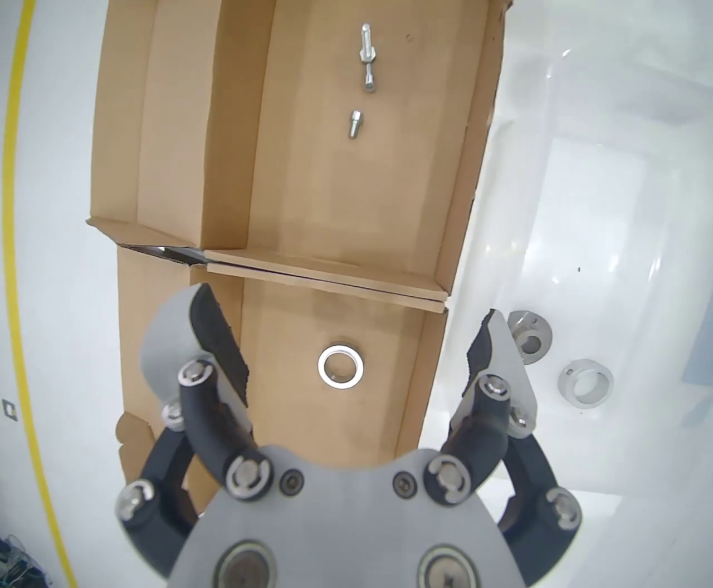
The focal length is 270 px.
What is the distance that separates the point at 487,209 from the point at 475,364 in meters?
0.204

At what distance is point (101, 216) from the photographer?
0.339 metres

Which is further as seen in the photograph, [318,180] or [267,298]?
[267,298]

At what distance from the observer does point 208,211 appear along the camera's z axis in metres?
0.228

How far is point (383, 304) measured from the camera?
0.279 meters

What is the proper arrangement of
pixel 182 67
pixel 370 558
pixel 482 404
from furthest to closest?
pixel 182 67, pixel 482 404, pixel 370 558

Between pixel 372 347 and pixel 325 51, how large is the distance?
29.6cm

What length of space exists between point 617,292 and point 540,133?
17.1 centimetres

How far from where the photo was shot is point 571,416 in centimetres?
27.5

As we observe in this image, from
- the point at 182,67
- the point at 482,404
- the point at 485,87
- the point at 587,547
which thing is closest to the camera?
the point at 482,404

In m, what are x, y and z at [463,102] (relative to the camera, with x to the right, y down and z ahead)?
(0.105, -0.179, 0.234)

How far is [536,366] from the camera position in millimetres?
270

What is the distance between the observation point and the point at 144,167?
1.068ft

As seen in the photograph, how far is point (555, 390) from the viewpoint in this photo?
27.3 centimetres

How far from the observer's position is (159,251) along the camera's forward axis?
0.743 ft

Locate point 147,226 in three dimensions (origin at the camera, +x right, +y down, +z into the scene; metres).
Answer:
(-0.246, -0.088, 0.317)

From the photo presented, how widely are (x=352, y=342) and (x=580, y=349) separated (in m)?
0.234

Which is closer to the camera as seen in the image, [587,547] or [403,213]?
[403,213]

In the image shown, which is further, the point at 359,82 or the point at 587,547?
the point at 587,547

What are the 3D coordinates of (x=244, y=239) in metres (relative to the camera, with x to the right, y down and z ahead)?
(-0.110, -0.062, 0.282)

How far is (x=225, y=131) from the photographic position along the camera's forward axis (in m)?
0.226

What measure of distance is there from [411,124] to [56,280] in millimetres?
613

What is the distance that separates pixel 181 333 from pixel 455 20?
331 millimetres
